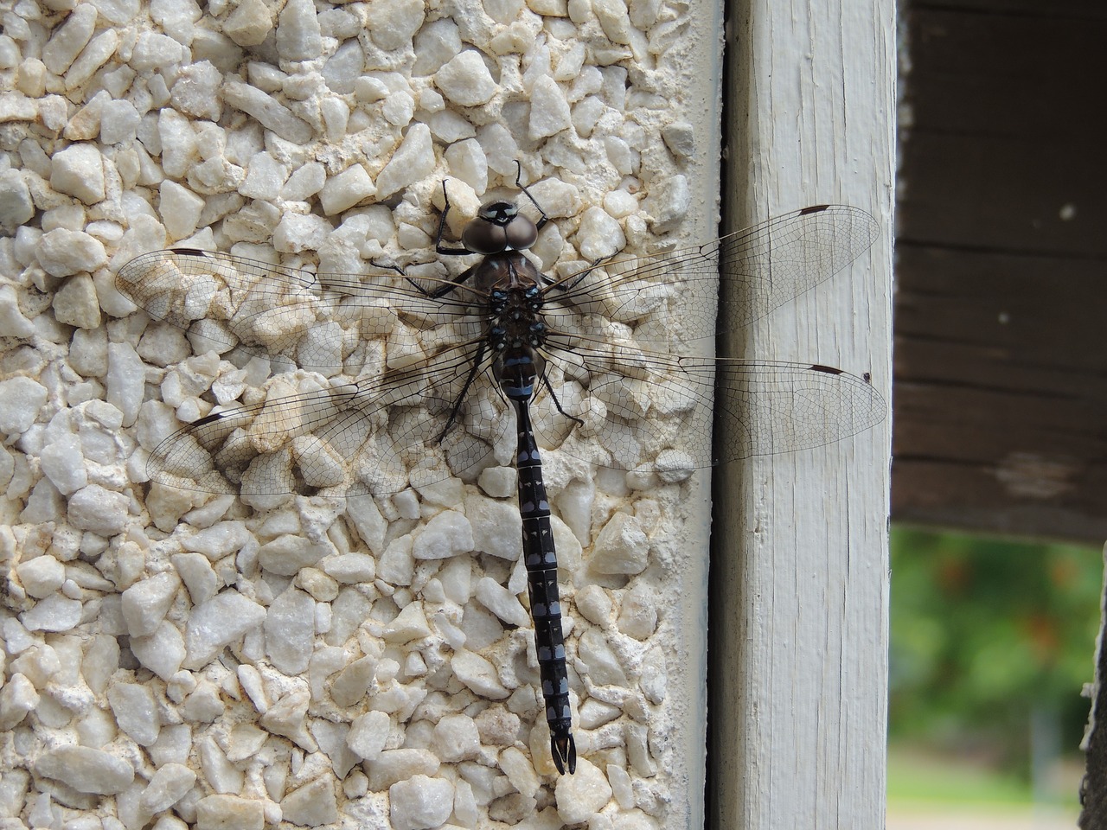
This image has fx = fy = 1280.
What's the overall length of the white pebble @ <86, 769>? 11 mm
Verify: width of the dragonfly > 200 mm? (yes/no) No
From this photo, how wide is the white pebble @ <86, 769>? 5 mm
